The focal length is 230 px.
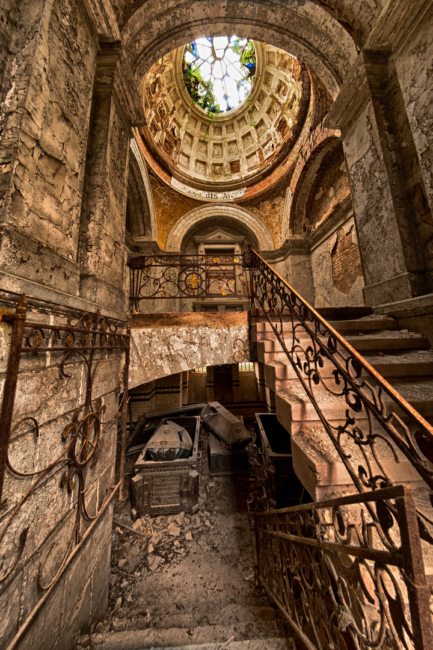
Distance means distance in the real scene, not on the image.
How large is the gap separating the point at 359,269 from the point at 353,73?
150 inches

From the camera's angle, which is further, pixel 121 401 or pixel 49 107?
pixel 121 401

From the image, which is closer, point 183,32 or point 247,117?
point 183,32

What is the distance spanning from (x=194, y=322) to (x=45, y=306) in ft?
7.54

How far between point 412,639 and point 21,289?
246cm

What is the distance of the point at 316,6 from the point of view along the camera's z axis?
3.90 meters

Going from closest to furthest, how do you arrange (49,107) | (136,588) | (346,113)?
(49,107) → (136,588) → (346,113)

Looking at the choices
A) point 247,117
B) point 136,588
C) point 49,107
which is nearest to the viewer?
point 49,107

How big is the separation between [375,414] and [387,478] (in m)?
0.32

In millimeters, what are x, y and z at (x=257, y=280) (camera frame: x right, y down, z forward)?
(710, -772, 4016)

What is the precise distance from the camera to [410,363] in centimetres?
244

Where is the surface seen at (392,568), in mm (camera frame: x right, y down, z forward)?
(1043, 1442, 1382)

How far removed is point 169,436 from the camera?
491cm

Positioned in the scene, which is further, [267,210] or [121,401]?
[267,210]

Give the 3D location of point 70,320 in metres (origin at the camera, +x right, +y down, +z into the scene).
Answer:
(-1.23, -0.04, 1.97)

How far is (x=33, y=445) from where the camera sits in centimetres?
160

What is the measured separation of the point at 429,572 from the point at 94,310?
118 inches

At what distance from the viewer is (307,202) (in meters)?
8.78

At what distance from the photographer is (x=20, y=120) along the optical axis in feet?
5.53

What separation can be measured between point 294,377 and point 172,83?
12376mm

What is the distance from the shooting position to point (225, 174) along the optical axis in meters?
10.6

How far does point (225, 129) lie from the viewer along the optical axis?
1084cm

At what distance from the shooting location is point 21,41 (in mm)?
1854
